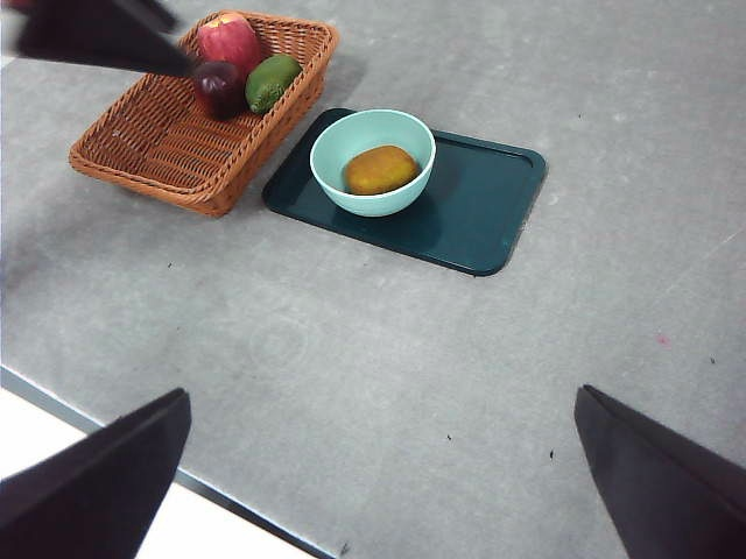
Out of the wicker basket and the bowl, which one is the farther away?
The wicker basket.
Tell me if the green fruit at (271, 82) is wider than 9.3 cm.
No.
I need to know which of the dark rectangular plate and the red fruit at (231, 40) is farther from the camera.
The red fruit.
